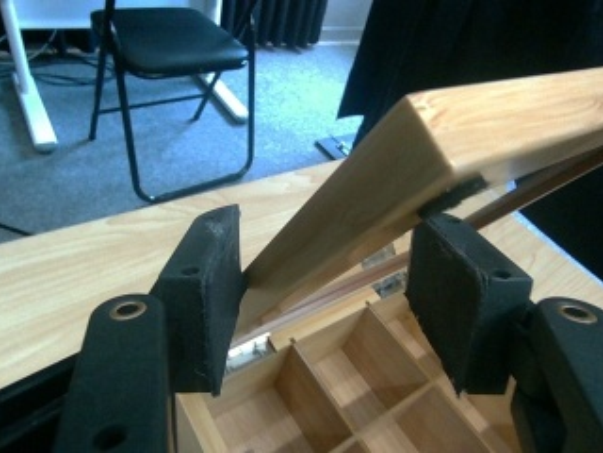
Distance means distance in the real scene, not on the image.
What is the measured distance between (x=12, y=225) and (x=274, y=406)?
1.107 metres

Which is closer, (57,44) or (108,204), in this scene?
(108,204)

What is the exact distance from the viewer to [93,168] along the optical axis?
1.313 m

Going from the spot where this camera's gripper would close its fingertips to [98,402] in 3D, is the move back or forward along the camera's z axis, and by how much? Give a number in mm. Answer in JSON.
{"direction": "back", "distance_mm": 64}

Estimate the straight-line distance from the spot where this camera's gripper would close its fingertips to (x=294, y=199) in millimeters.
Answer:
381

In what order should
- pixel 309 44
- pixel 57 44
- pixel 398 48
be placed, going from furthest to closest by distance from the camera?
1. pixel 309 44
2. pixel 57 44
3. pixel 398 48

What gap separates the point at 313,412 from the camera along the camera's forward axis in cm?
27.3

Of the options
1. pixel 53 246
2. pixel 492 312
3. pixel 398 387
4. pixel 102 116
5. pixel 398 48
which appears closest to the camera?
pixel 492 312

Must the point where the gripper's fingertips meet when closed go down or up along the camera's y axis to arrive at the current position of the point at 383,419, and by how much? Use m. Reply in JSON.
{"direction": "down", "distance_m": 0.110}

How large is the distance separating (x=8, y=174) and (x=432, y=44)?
1415 millimetres

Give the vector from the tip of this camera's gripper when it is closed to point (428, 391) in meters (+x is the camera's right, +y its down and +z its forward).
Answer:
(0.079, 0.103, 0.163)

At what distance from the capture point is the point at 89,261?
36.3 centimetres

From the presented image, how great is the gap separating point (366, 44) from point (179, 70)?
664 millimetres

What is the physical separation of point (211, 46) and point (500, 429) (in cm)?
113.6

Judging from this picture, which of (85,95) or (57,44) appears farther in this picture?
(57,44)

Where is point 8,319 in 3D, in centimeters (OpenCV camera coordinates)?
(-22.8, 7.3, 30.9)

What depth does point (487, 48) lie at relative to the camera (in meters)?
1.311

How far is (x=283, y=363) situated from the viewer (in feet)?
0.940

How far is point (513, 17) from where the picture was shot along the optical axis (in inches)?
48.52

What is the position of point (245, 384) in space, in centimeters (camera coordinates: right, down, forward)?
(-3.8, 10.6, 27.3)

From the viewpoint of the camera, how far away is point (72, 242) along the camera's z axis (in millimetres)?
374

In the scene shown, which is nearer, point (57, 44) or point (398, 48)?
point (398, 48)

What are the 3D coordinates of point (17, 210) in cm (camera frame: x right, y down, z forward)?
(-80.6, -4.6, 112.9)

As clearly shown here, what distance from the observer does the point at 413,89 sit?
1473 mm

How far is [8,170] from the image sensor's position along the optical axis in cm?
122.7

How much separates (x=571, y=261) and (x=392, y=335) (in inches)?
14.07

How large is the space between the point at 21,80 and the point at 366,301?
5.285ft
